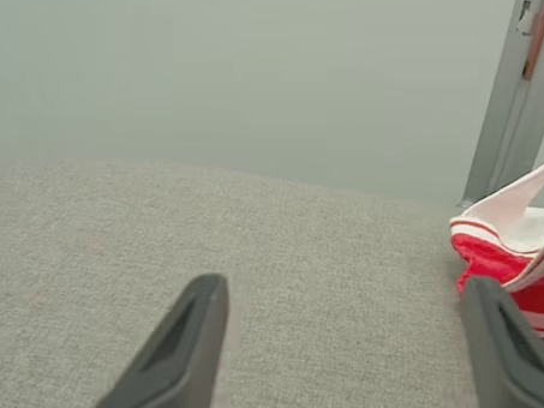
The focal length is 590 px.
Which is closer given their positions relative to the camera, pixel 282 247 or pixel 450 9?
pixel 282 247

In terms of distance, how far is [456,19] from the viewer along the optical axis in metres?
0.706

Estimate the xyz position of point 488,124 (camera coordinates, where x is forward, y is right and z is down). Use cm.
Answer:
(75.1, 27.9, -10.4)

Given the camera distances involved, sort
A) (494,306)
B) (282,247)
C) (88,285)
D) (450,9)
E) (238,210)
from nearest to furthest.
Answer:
1. (494,306)
2. (88,285)
3. (282,247)
4. (238,210)
5. (450,9)

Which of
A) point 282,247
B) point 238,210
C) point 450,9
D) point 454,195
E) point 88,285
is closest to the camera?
point 88,285

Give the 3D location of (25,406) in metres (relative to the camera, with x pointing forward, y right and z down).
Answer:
(0.253, -0.105, 0.087)

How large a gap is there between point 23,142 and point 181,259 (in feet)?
1.925

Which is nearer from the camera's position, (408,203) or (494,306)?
(494,306)

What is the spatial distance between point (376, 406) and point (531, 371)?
194 millimetres

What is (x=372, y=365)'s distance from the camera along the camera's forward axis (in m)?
0.283

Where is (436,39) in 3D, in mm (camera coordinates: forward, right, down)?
(718, 199, -200)

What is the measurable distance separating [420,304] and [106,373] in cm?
17.5

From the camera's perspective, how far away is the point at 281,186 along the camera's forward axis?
48.8 centimetres

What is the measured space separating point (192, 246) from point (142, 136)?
48.8 centimetres

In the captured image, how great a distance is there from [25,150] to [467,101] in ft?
1.990

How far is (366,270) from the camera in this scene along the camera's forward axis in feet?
1.183

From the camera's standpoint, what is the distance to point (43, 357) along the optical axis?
27.9 cm

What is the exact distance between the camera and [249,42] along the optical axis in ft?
2.481

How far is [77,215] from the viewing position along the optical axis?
405 millimetres

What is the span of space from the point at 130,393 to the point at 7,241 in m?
0.327

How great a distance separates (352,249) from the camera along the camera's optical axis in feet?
1.265

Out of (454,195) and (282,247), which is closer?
(282,247)

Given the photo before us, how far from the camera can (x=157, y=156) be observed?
839 millimetres
